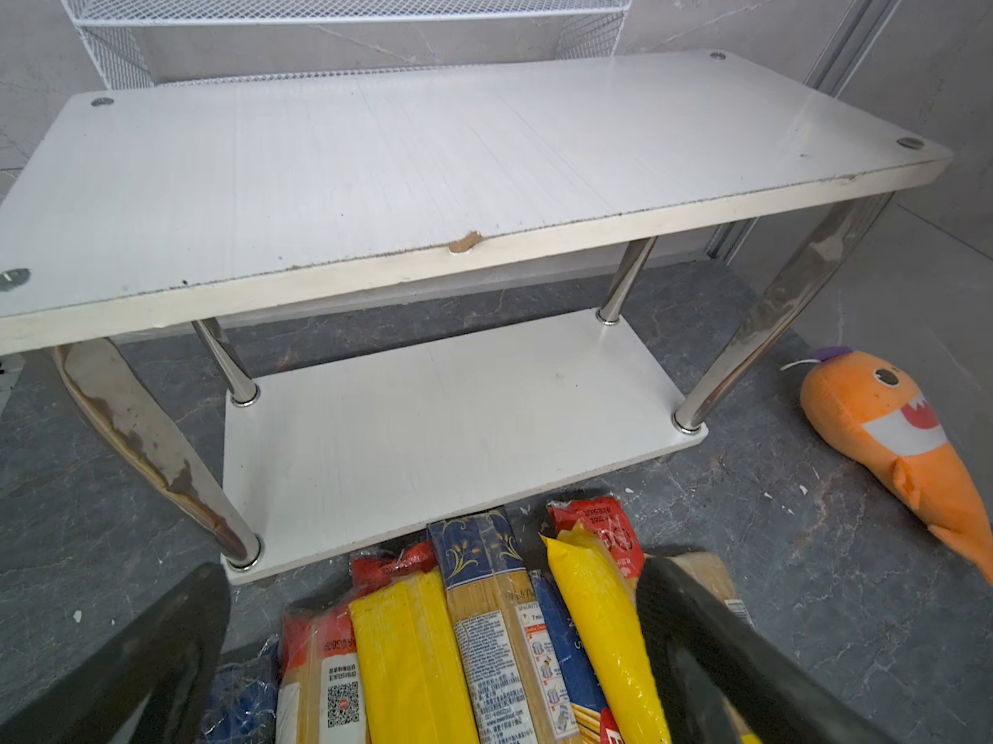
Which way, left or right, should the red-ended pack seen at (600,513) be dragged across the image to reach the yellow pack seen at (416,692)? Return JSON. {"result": "left"}
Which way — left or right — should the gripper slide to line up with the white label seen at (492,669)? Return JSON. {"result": "right"}
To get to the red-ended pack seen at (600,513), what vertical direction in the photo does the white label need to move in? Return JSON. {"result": "up"}
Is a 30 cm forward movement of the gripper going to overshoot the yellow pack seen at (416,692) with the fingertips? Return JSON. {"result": true}
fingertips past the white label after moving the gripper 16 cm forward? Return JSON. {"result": true}
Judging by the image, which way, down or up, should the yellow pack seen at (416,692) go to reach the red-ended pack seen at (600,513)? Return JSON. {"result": "up"}
